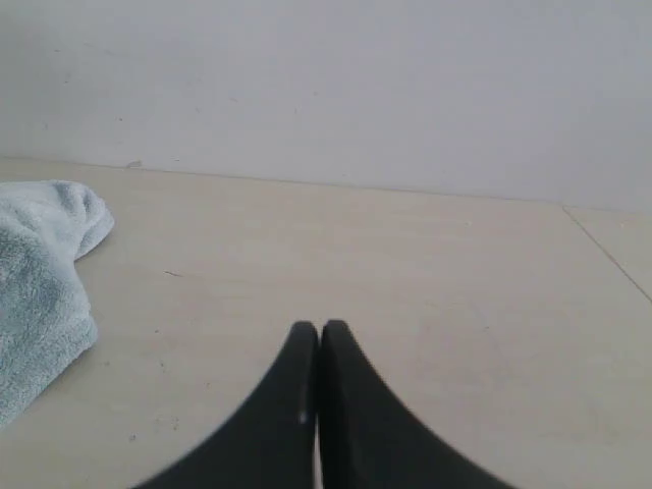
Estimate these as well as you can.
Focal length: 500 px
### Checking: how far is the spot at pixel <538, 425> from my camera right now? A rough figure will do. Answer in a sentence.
From the lens, the spot at pixel <538, 425> is about 0.35 metres away.

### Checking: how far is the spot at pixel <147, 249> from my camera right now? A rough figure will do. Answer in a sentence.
From the lens, the spot at pixel <147, 249> is about 0.50 metres away.

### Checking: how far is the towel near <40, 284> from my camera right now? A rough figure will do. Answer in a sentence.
From the lens, the towel near <40, 284> is about 0.38 metres away.

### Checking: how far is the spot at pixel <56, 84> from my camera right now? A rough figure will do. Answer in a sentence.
From the lens, the spot at pixel <56, 84> is about 0.63 metres away.

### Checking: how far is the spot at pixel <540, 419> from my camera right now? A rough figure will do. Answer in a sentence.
From the lens, the spot at pixel <540, 419> is about 0.36 metres away.

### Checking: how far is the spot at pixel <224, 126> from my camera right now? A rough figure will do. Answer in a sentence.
From the lens, the spot at pixel <224, 126> is about 0.65 metres away.

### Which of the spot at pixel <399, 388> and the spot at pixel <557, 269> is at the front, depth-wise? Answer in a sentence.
In the comparison between the spot at pixel <399, 388> and the spot at pixel <557, 269>, the closer to the camera is the spot at pixel <399, 388>.

